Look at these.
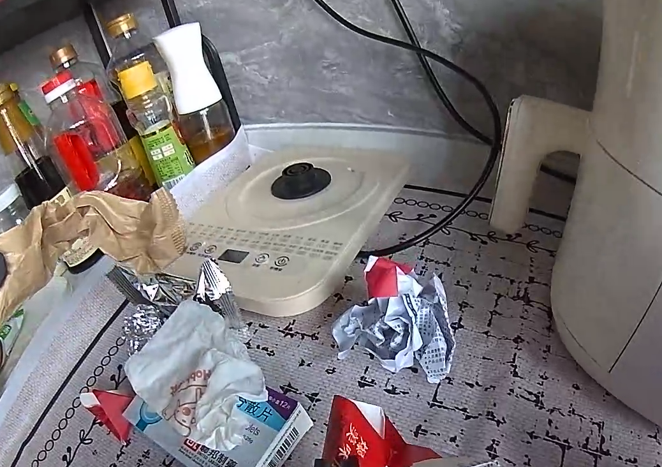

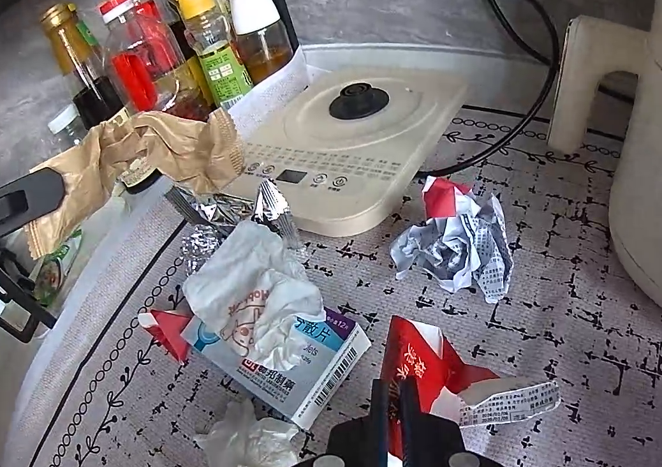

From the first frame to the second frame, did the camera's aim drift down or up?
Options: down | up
down
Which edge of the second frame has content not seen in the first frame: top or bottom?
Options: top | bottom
bottom
